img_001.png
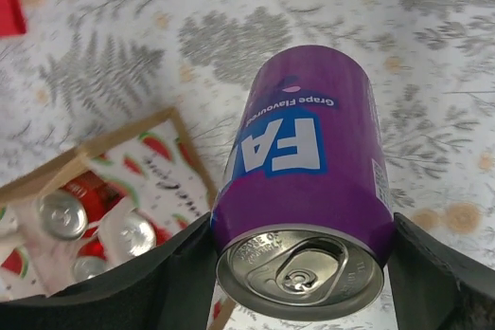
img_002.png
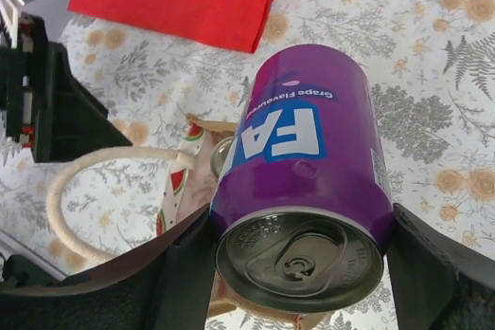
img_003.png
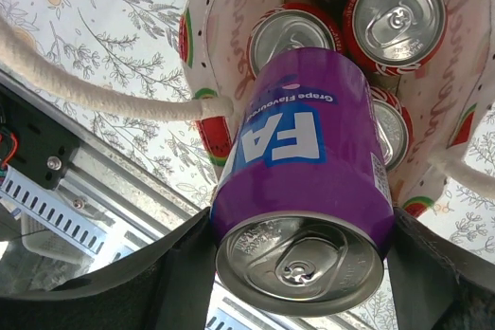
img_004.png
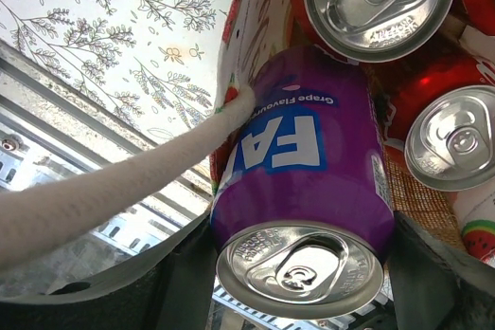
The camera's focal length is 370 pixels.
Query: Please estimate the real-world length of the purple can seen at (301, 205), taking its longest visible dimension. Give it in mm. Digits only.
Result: 106
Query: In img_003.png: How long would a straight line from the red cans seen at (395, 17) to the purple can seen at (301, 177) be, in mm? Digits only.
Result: 151
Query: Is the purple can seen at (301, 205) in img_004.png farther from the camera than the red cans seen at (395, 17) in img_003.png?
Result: No.
